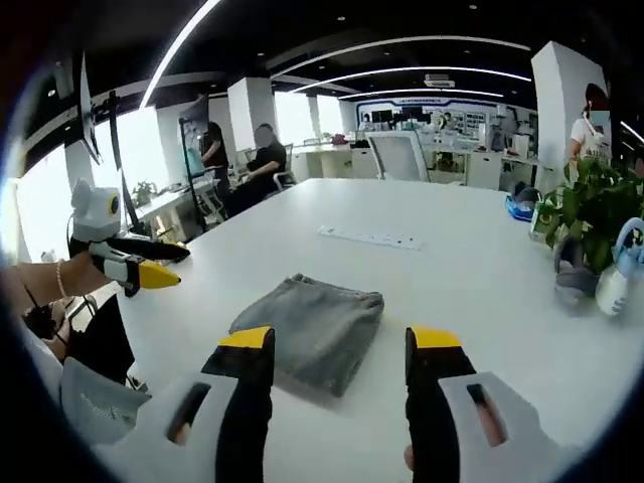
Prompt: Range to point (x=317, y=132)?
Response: 234in

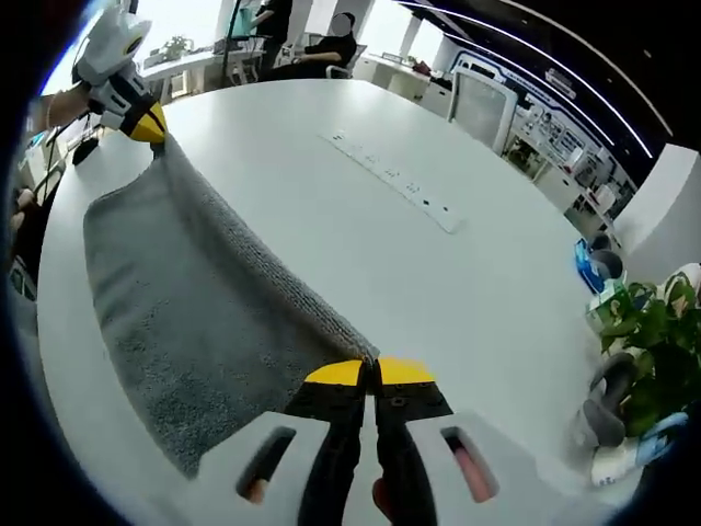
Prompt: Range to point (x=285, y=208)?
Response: 9in

